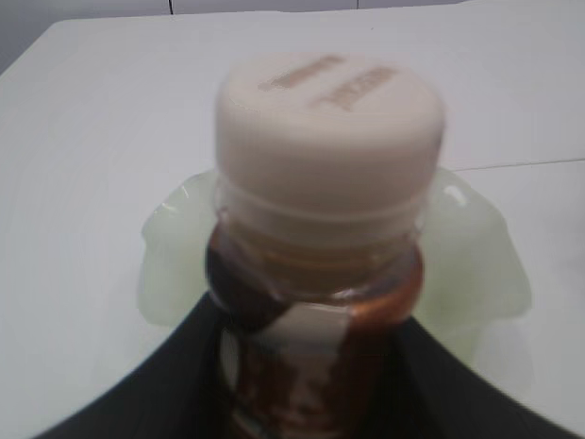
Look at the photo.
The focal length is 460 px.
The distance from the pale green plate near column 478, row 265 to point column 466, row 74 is 43 cm.
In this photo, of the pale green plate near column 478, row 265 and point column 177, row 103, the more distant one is point column 177, row 103.
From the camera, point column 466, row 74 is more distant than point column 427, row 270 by 31 cm.
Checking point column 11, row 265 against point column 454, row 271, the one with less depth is point column 454, row 271.
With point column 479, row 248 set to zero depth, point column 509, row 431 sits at -21 cm.
